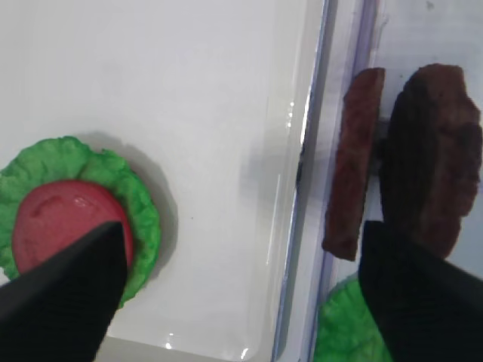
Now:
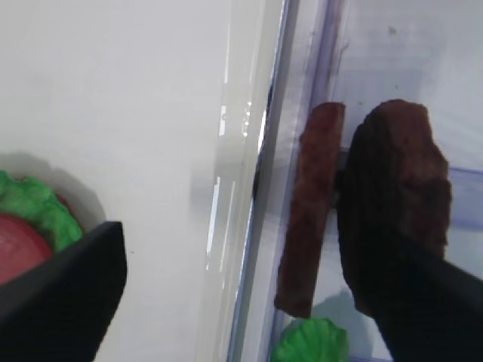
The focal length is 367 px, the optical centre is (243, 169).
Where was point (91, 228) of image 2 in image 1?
[157, 195]
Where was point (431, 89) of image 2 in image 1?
[470, 59]
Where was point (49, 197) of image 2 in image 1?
[123, 166]
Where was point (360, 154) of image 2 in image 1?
[400, 118]
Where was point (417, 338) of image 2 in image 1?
on the gripper
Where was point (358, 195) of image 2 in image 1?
[398, 156]
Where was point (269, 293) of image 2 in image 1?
[315, 257]
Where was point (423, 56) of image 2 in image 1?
[461, 28]
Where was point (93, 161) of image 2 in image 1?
[158, 137]
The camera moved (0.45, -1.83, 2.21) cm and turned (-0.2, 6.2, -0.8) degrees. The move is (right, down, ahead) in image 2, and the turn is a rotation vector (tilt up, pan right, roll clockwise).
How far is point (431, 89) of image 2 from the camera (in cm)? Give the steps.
Match in image 1: (470, 59)
Lens distortion: small
Corrected for the turn = (470, 59) rotated by (0.2, -6.2, 0.8) degrees = (420, 67)
Disparity in y = 67 − 89 = -22 px
Pixels from centre = 67 − 169 = -102 px
Depth = (focal length × move down − pixels from centre × move ahead) ÷ disparity = (367 × (-1.83) − (-102) × 2.21) ÷ (-22) = (-671.61 − (-225.42)) ÷ (-22) = -446.19 ÷ (-22) = 20.3 cm
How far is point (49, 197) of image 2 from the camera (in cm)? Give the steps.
Match in image 1: (123, 166)
Lens distortion: small
Corrected for the turn = (123, 166) rotated by (0.2, -6.2, 0.8) degrees = (77, 163)
Disparity in y = 163 − 197 = -34 px
Pixels from centre = 163 − 169 = -6 px
Depth = (focal length × move down − pixels from centre × move ahead) ÷ disparity = (367 × (-1.83) − (-6) × 2.21) ÷ (-34) = (-671.61 − (-13.26)) ÷ (-34) = -658.35 ÷ (-34) = 19.4 cm
